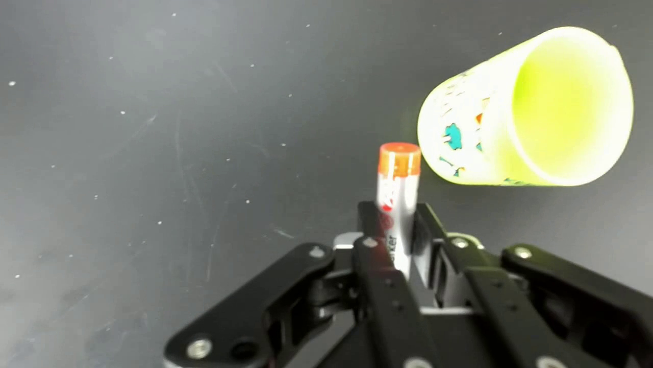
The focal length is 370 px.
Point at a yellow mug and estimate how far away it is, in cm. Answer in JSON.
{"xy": [524, 121], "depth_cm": 26.7}
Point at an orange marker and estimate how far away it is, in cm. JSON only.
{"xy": [400, 155], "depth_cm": 15.2}
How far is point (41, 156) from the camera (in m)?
0.221
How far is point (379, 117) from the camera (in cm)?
27.9
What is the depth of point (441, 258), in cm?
13.1
